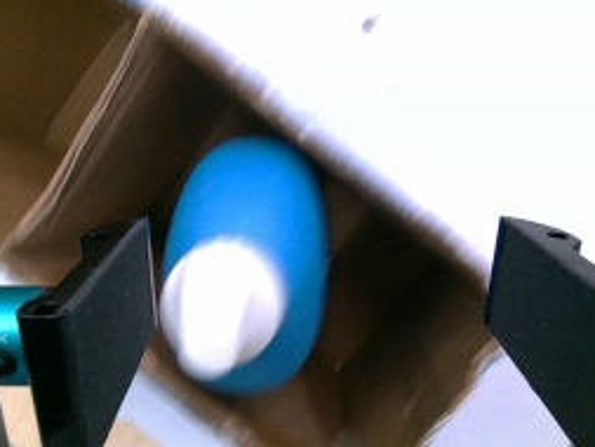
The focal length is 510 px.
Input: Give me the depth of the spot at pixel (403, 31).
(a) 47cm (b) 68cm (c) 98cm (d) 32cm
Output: (d)
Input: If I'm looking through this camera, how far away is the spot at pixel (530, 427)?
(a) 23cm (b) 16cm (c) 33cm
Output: (c)
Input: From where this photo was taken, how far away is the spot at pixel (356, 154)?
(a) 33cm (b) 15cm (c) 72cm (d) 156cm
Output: (a)
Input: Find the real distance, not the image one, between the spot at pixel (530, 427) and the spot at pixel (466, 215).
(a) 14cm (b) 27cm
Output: (a)
